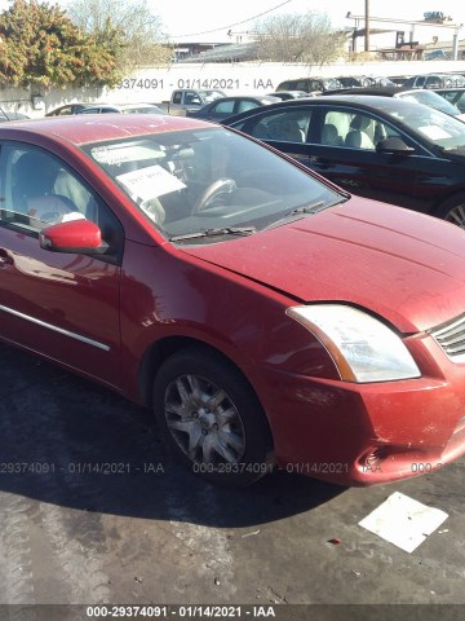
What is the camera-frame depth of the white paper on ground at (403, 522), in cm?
284.4
